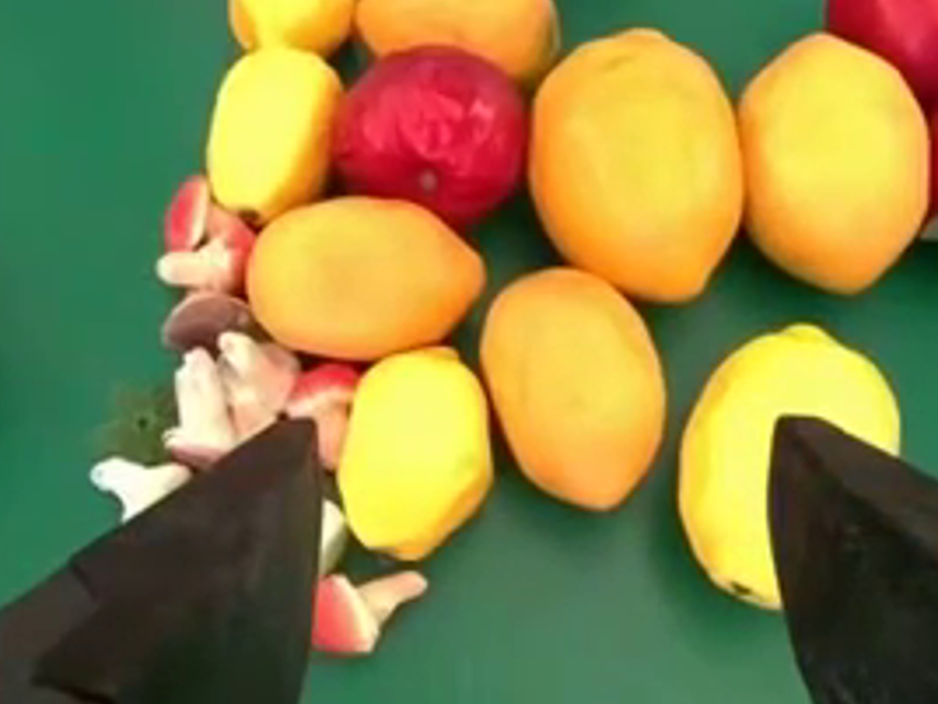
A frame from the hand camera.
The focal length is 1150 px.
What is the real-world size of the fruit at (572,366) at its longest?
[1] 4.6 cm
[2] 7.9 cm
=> 2
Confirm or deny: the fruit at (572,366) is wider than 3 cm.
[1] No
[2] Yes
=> 2
